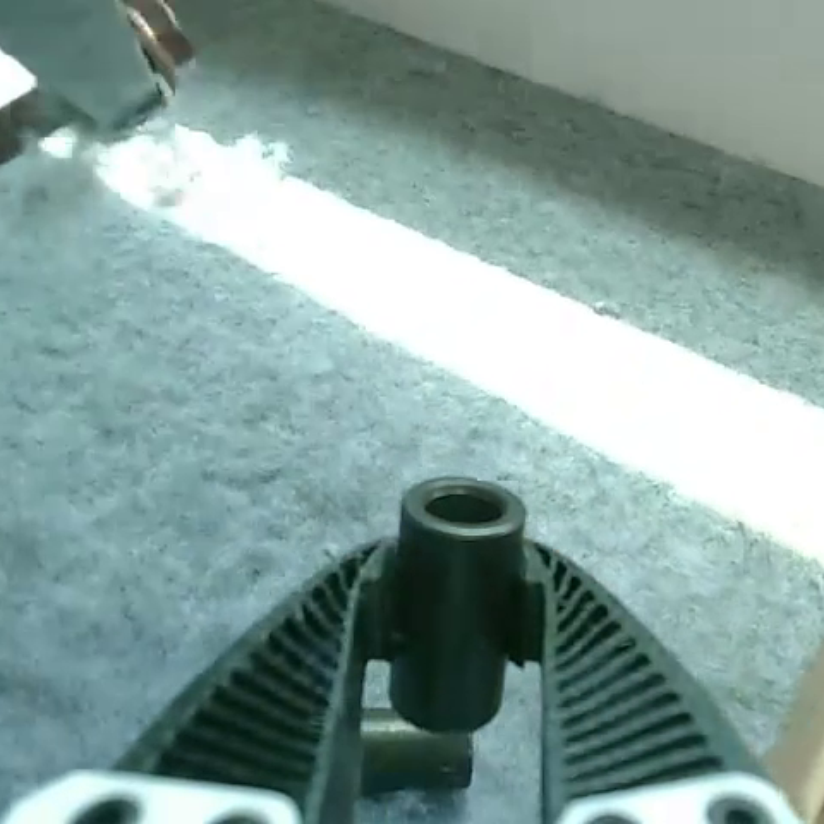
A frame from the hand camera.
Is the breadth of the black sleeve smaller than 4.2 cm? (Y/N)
Y

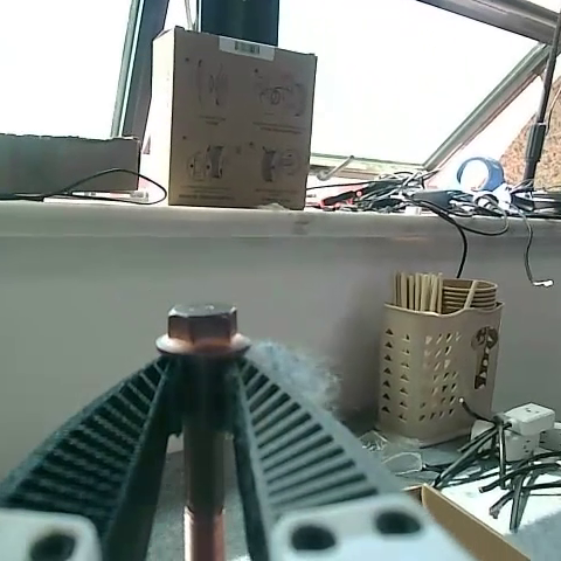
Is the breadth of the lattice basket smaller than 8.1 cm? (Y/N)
N

